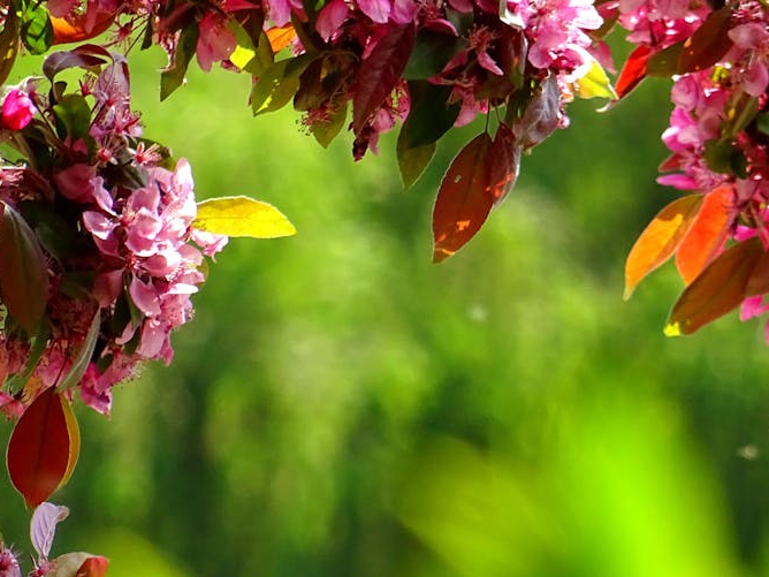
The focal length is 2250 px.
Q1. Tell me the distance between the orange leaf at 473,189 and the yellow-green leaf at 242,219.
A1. Around 0.109 metres, point to point.

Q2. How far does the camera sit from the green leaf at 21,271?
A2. Estimated at 0.918 metres.

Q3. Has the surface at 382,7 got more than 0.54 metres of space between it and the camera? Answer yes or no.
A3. yes

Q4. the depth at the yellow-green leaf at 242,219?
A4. That's 1.045 metres.

